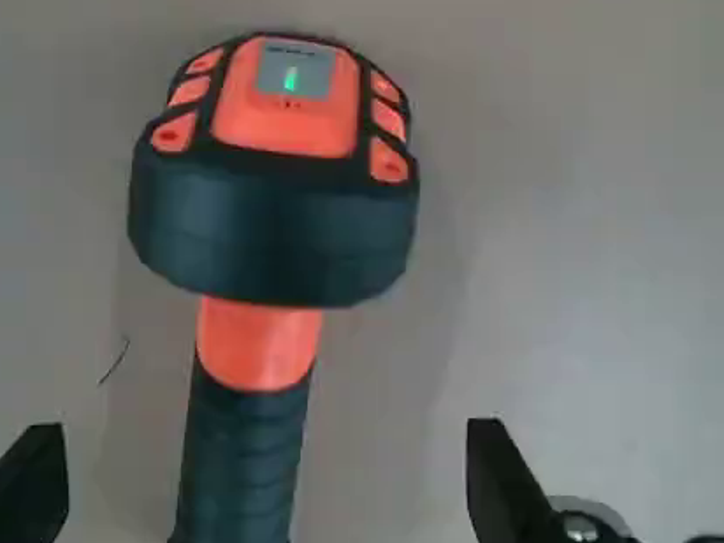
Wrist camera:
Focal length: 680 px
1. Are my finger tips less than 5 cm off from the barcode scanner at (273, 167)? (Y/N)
N.
